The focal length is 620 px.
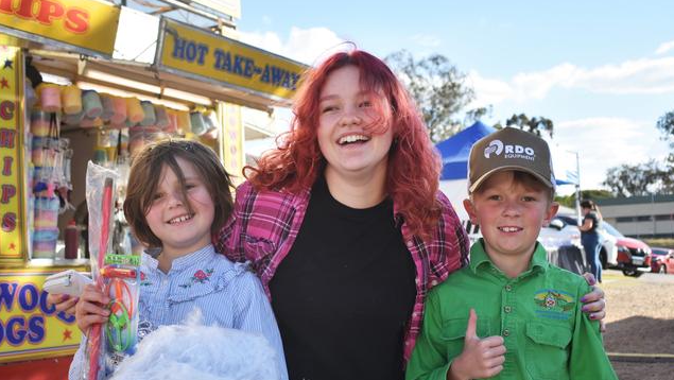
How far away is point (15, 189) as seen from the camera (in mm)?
4884

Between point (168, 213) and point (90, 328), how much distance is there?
463 millimetres

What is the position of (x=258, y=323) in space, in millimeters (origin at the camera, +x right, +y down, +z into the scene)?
(-239, 406, 1893)

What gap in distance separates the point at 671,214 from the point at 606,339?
59.1m

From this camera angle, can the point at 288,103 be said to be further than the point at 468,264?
Yes

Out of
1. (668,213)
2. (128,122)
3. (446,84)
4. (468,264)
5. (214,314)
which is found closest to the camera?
(214,314)

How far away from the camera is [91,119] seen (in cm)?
590

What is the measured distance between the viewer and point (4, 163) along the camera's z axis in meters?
4.85

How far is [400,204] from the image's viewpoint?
7.23 ft

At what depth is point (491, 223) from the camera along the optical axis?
222cm

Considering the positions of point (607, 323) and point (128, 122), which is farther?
point (607, 323)

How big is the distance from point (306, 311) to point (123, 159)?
5104mm

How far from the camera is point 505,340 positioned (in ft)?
6.83

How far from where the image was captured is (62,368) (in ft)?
16.5

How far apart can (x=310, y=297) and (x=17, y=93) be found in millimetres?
3938

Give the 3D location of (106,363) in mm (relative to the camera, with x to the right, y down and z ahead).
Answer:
(-625, 471, 1685)

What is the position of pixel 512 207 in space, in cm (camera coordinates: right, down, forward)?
(62, 6, 220)

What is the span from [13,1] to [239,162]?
11.3 feet

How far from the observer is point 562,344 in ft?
6.69

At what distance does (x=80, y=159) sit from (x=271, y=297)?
534 centimetres

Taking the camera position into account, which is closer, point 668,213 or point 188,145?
point 188,145

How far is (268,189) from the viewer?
7.48 ft

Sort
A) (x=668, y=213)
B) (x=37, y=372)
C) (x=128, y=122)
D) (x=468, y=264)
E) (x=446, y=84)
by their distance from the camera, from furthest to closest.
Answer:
1. (x=668, y=213)
2. (x=446, y=84)
3. (x=128, y=122)
4. (x=37, y=372)
5. (x=468, y=264)
